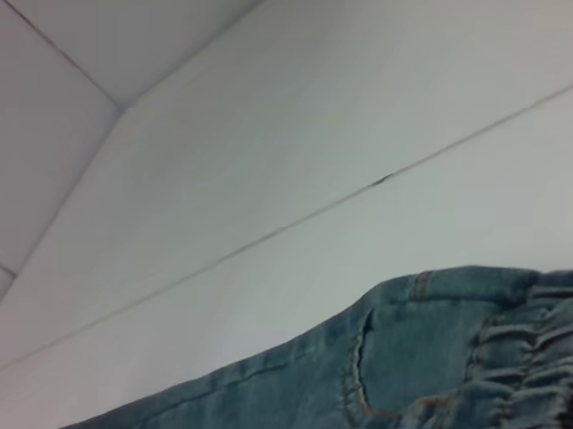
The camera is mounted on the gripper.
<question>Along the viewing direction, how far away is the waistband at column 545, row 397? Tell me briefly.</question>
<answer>Somewhere near 8.2 inches.</answer>
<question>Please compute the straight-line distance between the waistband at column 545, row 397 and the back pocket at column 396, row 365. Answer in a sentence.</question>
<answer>They're about 3.6 inches apart.</answer>
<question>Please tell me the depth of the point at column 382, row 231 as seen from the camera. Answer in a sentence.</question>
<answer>The camera is 18.3 inches from the point at column 382, row 231.</answer>
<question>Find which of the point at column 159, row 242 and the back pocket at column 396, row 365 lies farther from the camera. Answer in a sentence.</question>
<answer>That's the point at column 159, row 242.</answer>
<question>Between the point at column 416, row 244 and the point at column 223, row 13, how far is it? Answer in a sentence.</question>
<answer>They're about 31.9 inches apart.</answer>
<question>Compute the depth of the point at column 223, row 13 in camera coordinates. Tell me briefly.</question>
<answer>45.4 inches from the camera.</answer>
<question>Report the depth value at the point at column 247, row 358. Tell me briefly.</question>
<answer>Somewhere near 17.0 inches.</answer>
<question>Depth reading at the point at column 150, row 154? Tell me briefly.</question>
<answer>Somewhere near 40.1 inches.</answer>
